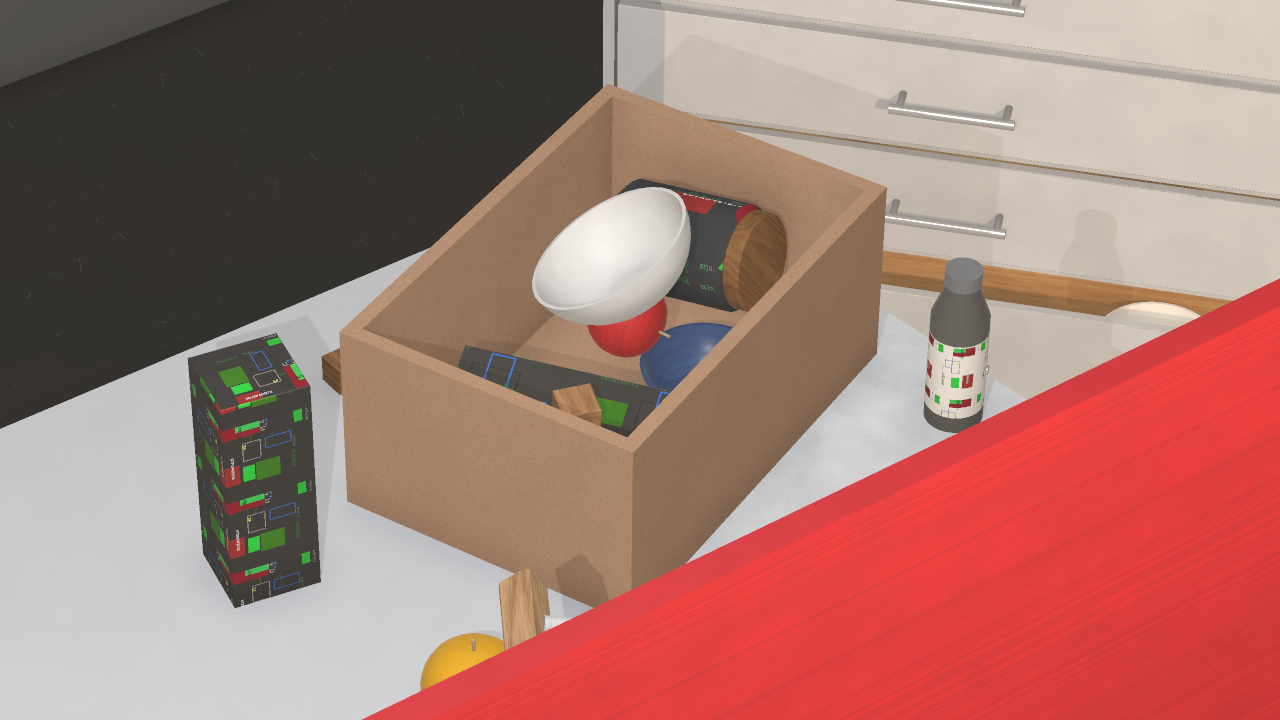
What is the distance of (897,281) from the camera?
453.1 centimetres

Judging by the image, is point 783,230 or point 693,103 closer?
point 783,230

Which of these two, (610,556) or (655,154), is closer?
(610,556)

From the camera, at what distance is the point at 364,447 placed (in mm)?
3108

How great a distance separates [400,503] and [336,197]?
1818mm

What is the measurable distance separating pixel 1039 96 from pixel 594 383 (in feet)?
3.963

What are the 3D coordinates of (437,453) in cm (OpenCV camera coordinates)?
(-15.3, 7.1, 306.5)

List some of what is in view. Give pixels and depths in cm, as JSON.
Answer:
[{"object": "bottle", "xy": [957, 349], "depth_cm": 317.3}, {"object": "box", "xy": [255, 469], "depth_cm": 298.6}]

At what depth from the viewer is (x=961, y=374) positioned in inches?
125.55

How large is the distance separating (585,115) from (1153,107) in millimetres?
1068

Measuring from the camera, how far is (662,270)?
3115 mm

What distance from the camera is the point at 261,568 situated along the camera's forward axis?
120.02 inches

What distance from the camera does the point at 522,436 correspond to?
300.1 cm

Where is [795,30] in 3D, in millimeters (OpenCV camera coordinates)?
(161, -342, 4203)

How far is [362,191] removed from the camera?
4.915 metres

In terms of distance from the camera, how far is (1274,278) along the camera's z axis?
4.267 m

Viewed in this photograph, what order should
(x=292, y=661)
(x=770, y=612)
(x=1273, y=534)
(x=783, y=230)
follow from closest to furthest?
1. (x=770, y=612)
2. (x=1273, y=534)
3. (x=292, y=661)
4. (x=783, y=230)

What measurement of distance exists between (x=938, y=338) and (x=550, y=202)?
33.4 centimetres
